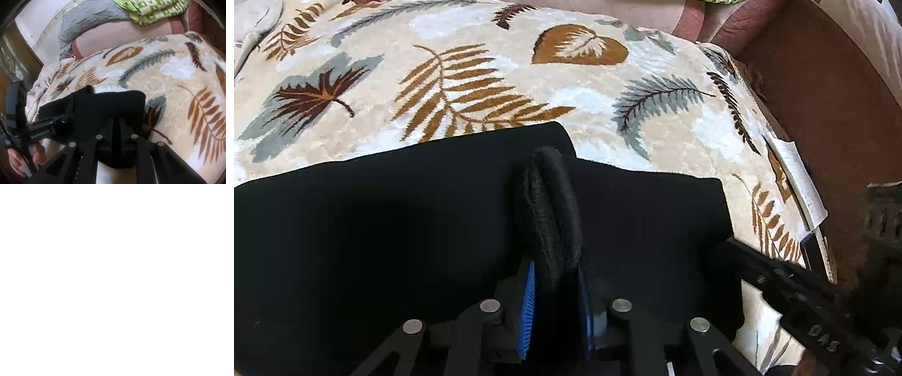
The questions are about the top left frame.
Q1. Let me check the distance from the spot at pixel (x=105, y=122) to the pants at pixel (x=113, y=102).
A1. Around 3.6 centimetres

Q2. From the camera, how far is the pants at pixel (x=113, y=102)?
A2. Around 14.7 centimetres

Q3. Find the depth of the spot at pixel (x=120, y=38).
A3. Around 41.5 centimetres

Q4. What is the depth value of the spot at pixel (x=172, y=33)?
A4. Around 30.0 centimetres

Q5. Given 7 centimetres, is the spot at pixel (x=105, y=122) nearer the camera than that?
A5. Nope

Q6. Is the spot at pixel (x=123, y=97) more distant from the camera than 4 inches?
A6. Yep

